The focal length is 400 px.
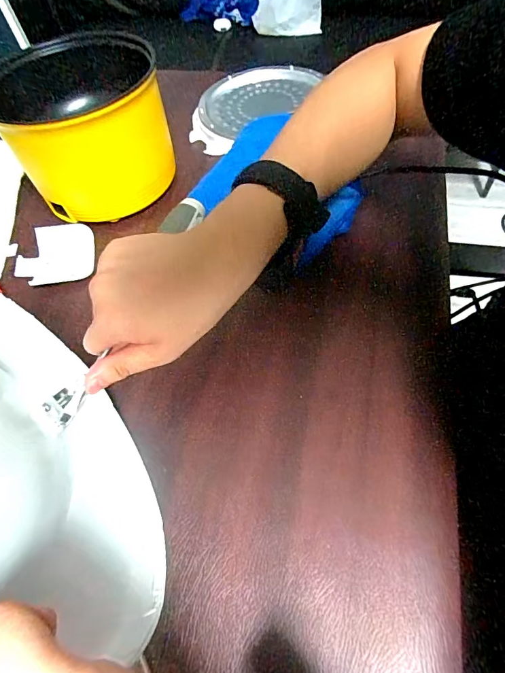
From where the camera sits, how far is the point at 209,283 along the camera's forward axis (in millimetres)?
252

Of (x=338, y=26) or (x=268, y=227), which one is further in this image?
(x=338, y=26)

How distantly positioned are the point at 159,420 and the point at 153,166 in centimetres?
30.3

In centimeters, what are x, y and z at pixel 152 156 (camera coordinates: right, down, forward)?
(-11.4, -20.4, 44.6)

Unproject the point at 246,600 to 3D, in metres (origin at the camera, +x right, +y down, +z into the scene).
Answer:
(-0.005, 0.162, 0.245)

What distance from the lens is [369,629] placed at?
23.2 cm

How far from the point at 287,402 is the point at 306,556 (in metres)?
0.11

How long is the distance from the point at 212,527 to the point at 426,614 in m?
0.14

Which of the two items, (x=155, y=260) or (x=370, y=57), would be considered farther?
(x=370, y=57)

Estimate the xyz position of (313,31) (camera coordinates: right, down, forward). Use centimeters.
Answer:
(22.7, -115.2, 149.0)

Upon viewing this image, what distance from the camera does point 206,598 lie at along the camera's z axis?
24.8cm

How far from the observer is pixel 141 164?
44.8 cm

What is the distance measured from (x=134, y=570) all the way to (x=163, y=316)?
5.78 inches

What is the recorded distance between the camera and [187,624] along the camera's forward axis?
0.792 feet

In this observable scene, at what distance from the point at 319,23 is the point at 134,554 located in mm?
1812

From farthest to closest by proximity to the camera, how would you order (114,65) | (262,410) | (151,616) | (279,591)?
1. (114,65)
2. (262,410)
3. (279,591)
4. (151,616)

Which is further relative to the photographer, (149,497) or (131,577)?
(149,497)

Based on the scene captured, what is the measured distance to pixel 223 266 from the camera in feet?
0.83

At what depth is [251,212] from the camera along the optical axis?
265 millimetres

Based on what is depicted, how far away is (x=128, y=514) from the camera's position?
256mm

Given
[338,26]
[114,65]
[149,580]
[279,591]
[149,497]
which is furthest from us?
[338,26]

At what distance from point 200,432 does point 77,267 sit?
8.78 inches

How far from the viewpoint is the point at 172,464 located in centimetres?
29.1
